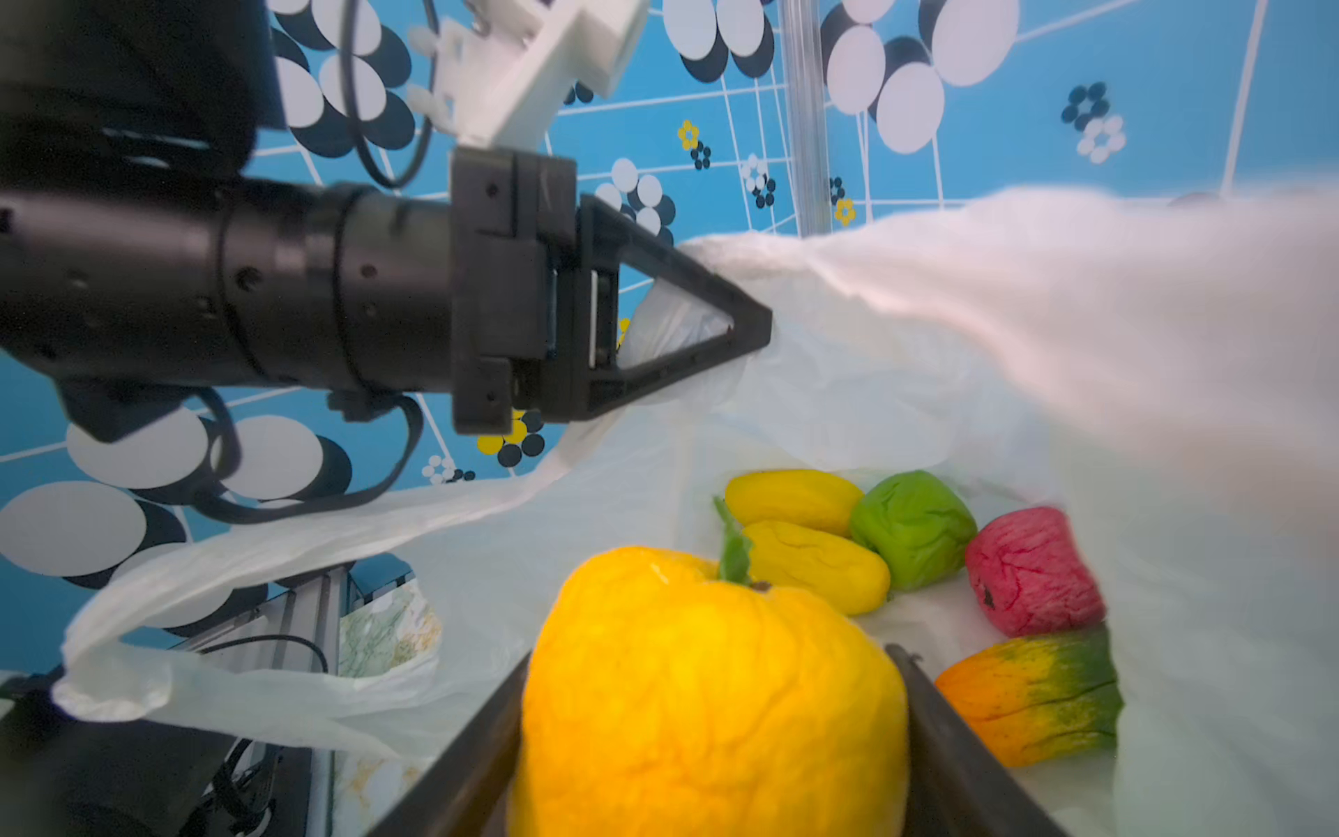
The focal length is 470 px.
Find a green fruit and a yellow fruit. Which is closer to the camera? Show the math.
Green fruit: at (913, 521), depth ≈ 30.3 cm
Yellow fruit: at (713, 710), depth ≈ 6.5 cm
Depths: 6.5 < 30.3
Closer to the camera: yellow fruit
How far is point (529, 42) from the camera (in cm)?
12.8
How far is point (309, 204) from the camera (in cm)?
12.0
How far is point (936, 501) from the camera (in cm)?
30.5
